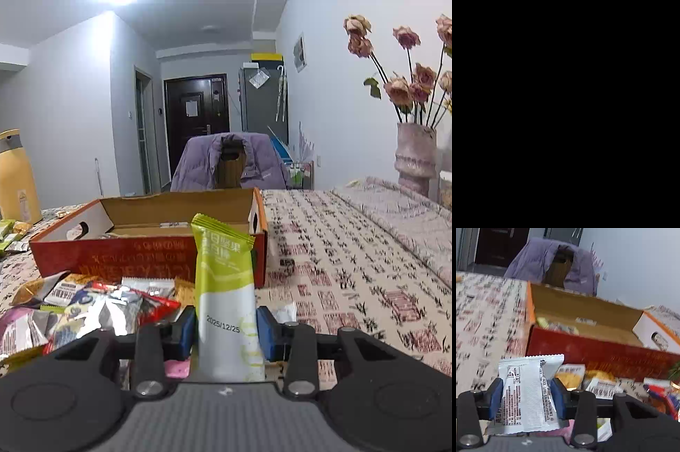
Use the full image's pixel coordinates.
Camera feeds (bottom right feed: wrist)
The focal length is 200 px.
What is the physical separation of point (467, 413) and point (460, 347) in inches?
8.71

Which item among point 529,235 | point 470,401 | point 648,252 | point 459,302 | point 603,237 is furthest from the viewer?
point 529,235

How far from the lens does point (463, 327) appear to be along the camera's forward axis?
0.305 meters

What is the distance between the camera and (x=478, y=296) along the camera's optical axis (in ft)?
1.473

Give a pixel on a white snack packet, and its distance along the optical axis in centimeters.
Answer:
(529,393), 12.8 centimeters

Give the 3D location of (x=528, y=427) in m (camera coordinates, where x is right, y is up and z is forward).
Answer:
(-0.022, -0.055, 0.111)

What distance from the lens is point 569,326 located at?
17.27 inches

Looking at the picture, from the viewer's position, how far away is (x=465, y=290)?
0.466 meters

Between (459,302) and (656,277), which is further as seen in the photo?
(656,277)

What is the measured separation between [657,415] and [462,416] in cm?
8.6

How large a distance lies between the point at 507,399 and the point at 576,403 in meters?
0.048

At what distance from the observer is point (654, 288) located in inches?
50.86

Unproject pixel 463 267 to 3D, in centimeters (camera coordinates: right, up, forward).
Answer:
(-203.1, 147.6, 330.1)

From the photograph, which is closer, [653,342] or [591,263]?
[653,342]

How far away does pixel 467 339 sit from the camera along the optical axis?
0.281 m

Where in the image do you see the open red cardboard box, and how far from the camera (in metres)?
(605,354), 0.270 metres

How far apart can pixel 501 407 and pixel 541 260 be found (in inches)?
46.89

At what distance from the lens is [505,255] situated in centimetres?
420.9

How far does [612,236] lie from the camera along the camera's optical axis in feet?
6.326
